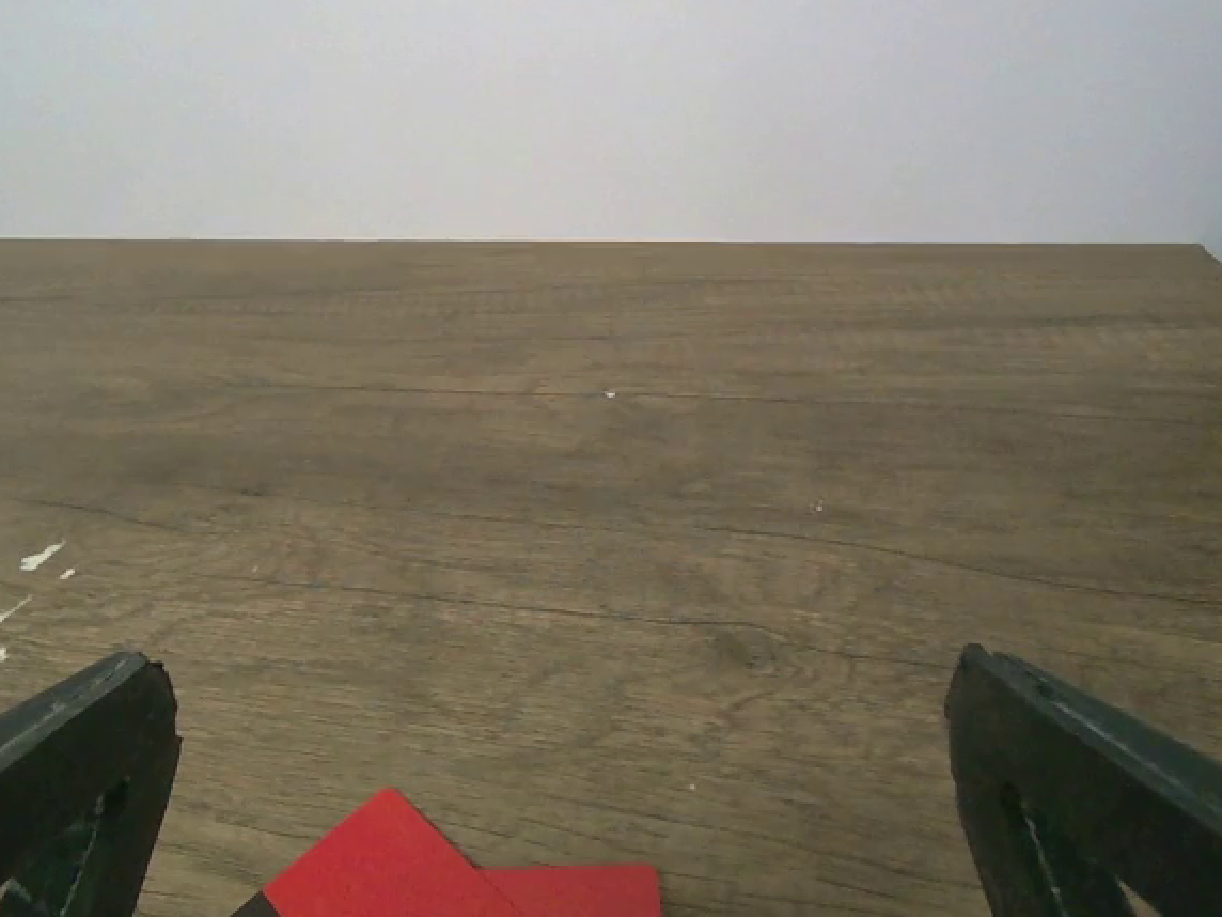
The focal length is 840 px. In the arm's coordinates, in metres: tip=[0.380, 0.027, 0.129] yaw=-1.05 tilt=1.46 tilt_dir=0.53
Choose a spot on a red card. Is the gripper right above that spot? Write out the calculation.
Red card: pixel (443, 879)
Where the gripper would land: below the picture
Gap right in the picture ≈ -0.032 m
Gap up in the picture ≈ 0.043 m
Picture right, in the arm's axes = (cos(yaw), sin(yaw)) = (cos(-1.05), sin(-1.05)) = (0.498, -0.867)
Picture up, in the arm's axes = (-sin(yaw), cos(yaw)) = (0.867, 0.498)
Move = gap right × picture right + gap up × picture up = -0.032 × (0.498, -0.867) + 0.043 × (0.867, 0.498) = (0.021, 0.049) m
Goal = tip + move = (0.380, 0.027) + (0.021, 0.049) = (0.401, 0.076) m
Length of the move = √(0.021² + 0.049²) = 0.053 m
Lined up (within 0.02 m)? 0.053 ≥ 0.02, so no
